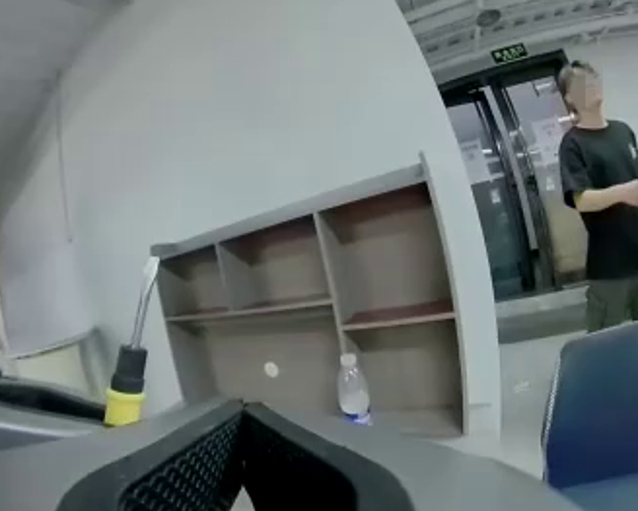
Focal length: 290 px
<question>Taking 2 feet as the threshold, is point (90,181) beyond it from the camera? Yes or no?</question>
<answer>Yes.</answer>
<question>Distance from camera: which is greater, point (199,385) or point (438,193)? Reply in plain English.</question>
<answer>Looks like point (199,385).</answer>
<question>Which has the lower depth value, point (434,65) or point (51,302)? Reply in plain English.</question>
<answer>Point (51,302) sits closer.</answer>
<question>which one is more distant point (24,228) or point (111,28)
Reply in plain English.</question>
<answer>Point (24,228) lies farther out.</answer>
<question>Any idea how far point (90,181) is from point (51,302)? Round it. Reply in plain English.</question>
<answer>Around 3 feet, point to point.</answer>
